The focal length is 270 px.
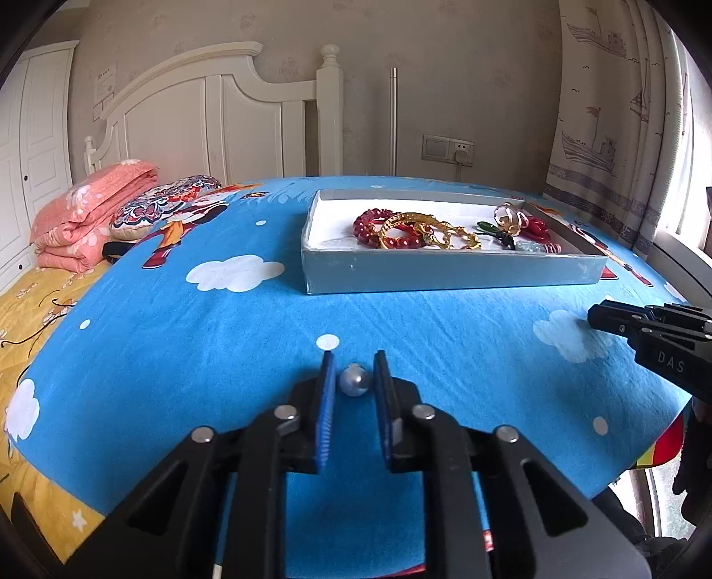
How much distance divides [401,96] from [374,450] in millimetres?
930

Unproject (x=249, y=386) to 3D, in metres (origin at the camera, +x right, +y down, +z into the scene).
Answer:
(-0.051, 0.045, 0.121)

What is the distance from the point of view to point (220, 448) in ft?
0.208

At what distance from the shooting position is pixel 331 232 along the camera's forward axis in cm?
26.4

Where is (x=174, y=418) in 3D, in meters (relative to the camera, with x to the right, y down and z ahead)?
(-0.086, 0.059, 0.100)

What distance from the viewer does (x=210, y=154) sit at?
0.838 metres

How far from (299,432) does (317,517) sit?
3.8 cm

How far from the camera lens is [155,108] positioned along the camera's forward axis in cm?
72.7

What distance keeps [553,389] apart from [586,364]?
0.138 feet

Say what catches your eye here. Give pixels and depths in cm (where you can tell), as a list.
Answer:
- folded pink quilt (91, 214)
- grey pearl bead (355, 378): 11.6 cm
- blue cartoon bedsheet (222, 338): 14.8 cm

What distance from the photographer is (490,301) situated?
180 mm

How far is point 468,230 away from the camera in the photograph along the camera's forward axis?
11.33 inches

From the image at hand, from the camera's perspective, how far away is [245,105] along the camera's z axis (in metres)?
0.730

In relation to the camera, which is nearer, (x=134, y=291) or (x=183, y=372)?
(x=183, y=372)

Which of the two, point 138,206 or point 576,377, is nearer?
point 576,377

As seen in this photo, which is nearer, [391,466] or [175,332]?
[391,466]

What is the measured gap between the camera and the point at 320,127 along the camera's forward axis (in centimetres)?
73.9

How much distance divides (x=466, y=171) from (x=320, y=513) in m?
0.956
